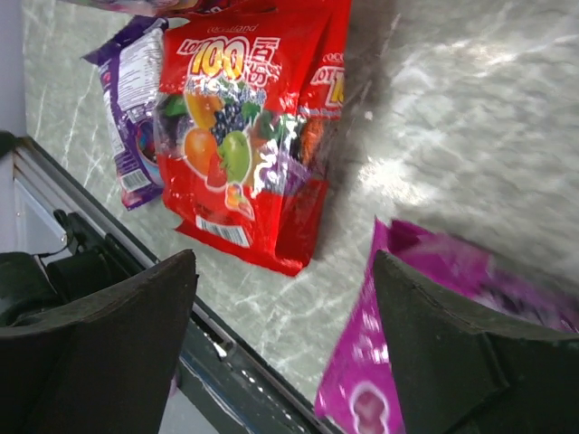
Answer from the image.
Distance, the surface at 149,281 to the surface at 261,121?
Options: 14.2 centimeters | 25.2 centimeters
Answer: 14.2 centimeters
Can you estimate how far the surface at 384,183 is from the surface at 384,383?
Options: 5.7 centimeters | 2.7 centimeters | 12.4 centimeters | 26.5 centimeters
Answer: 12.4 centimeters
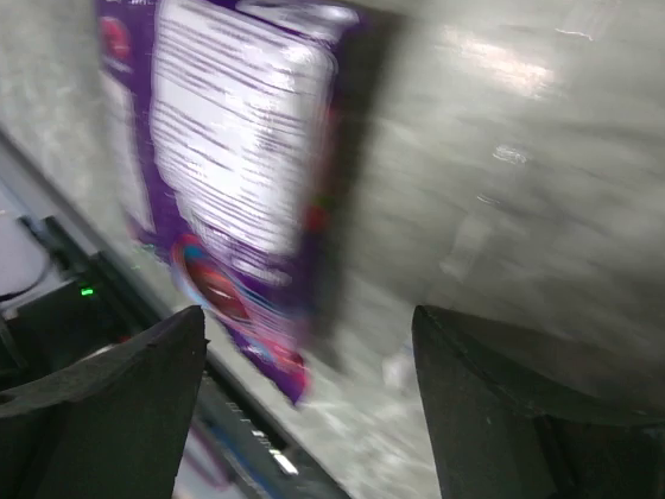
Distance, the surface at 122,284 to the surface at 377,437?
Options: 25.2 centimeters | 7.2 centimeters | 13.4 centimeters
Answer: 25.2 centimeters
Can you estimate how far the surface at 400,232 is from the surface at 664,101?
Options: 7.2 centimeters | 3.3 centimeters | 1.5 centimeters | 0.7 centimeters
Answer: 7.2 centimeters
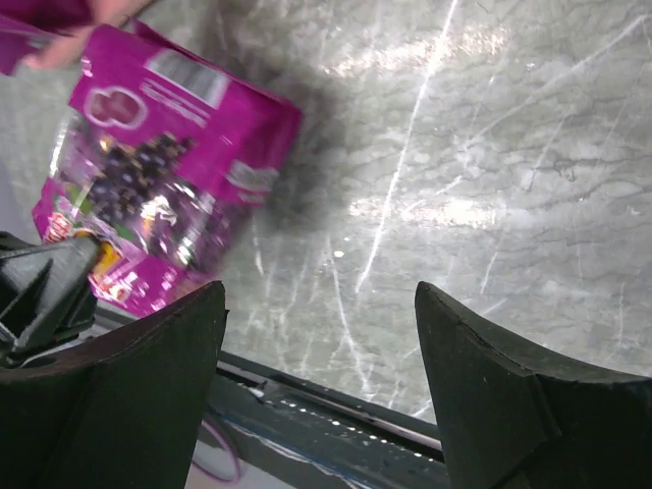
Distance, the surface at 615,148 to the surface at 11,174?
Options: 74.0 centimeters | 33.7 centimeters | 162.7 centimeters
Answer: 74.0 centimeters
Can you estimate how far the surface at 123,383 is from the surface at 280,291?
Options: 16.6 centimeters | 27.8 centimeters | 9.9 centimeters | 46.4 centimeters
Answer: 27.8 centimeters
